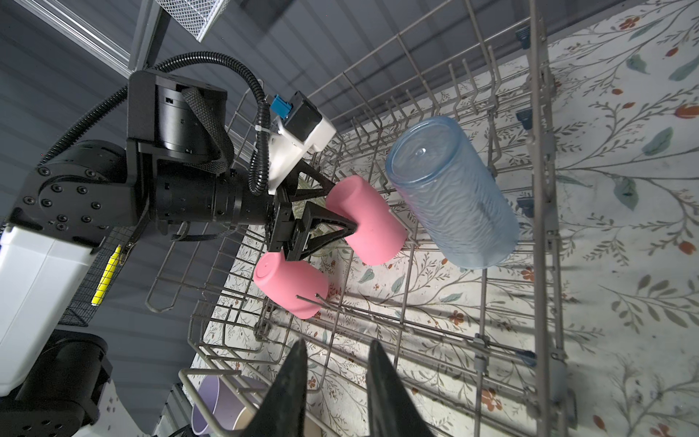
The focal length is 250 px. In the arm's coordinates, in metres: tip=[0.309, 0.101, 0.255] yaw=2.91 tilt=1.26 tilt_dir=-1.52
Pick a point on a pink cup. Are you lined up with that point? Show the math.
Pink cup: at (355, 201)
Going straight down, the gripper lands at: (496, 395)
Error right in the image ≈ -0.056 m
Error up in the image ≈ 0.177 m
Image right, in the arm's axes = (cos(yaw), sin(yaw)) = (cos(2.91), sin(2.91)) = (-0.973, 0.230)
Image up, in the arm's axes = (-sin(yaw), cos(yaw)) = (-0.230, -0.973)
Move = error right × image right + error up × image up = -0.056 × (-0.973, 0.230) + 0.177 × (-0.230, -0.973) = (0.014, -0.185) m
Target = tip + move = (0.309, 0.101) + (0.014, -0.185) = (0.323, -0.084) m
Length of the move = √(0.014² + (-0.185)²) = 0.186 m
Lined up (within 0.02 m)? 0.186 ≥ 0.02, so no
